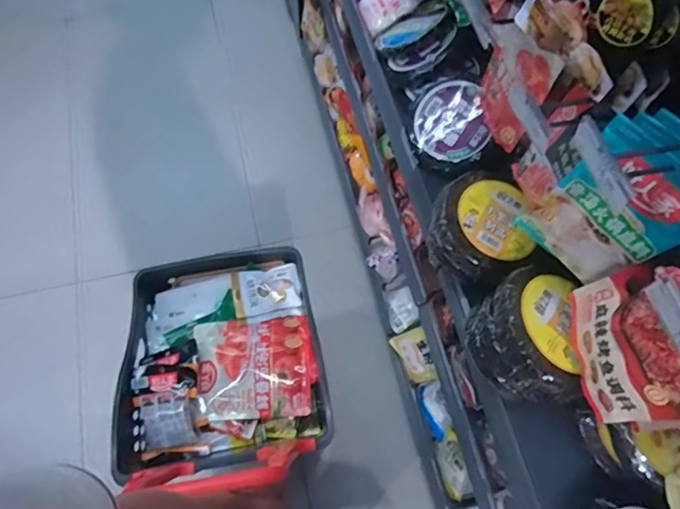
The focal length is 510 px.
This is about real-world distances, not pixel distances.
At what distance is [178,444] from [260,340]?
0.254 m

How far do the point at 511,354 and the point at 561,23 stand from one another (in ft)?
1.476

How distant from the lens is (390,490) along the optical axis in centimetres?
142.5

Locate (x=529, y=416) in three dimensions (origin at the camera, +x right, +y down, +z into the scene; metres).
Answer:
(0.357, 0.307, 0.961)

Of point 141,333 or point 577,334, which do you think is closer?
point 577,334

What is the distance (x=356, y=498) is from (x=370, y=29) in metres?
1.248

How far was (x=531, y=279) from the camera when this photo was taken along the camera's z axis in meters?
0.804

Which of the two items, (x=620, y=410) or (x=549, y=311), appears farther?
(x=549, y=311)

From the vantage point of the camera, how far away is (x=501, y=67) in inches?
35.24

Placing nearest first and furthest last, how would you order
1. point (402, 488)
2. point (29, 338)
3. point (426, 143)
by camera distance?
1. point (426, 143)
2. point (402, 488)
3. point (29, 338)

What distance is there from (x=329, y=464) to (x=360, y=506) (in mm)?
139

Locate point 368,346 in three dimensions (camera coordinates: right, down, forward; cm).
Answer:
(8.9, 28.5, 158.7)

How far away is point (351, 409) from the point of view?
4.785ft

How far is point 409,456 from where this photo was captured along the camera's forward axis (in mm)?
1446

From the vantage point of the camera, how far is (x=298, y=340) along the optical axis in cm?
108.6

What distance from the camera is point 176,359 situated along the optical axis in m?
1.046

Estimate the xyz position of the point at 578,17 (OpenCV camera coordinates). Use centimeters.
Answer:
(26.6, -26.4, 56.7)

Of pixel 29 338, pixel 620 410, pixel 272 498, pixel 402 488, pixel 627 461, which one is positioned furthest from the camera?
pixel 29 338

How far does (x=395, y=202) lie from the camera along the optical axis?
135.2cm

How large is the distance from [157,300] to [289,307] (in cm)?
30.7

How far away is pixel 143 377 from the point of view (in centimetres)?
99.9

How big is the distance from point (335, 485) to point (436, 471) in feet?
0.963

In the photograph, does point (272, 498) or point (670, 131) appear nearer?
point (670, 131)
